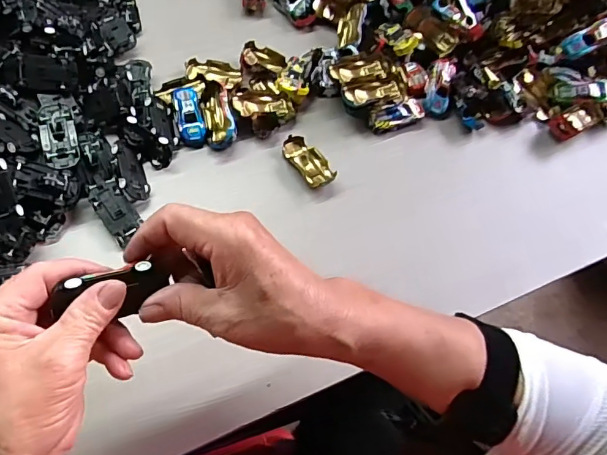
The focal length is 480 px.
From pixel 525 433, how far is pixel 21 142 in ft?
1.407

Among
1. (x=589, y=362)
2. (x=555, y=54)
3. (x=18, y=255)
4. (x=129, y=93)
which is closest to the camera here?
(x=589, y=362)

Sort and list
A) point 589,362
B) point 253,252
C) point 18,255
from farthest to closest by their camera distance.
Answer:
point 18,255 > point 589,362 > point 253,252

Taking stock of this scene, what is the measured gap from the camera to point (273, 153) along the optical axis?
0.481 metres

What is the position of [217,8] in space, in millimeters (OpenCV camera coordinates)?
(-109, -270, 570)

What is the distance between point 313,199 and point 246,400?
198 millimetres

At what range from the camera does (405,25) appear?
1.810 feet

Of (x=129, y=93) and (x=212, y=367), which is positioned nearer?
(x=212, y=367)

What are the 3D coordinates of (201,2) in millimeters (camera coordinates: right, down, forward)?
(-128, -279, 570)

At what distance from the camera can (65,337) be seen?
228 millimetres

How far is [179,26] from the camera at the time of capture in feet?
1.774

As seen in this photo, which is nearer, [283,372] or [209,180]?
[283,372]

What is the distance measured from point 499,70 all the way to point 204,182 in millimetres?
359

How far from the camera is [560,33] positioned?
60.5 cm

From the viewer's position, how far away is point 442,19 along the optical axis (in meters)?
0.547

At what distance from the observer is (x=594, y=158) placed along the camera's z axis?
0.577 metres

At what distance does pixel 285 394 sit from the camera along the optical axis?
0.381 meters

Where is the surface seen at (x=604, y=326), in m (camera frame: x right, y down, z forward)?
(0.709, 0.238, 1.276)

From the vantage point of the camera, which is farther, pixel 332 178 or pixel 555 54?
pixel 555 54

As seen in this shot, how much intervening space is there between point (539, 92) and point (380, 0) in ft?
0.692

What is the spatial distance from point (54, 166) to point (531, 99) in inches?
20.53

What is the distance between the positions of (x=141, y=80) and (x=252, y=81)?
11.7cm

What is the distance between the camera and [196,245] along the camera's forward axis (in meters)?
0.254
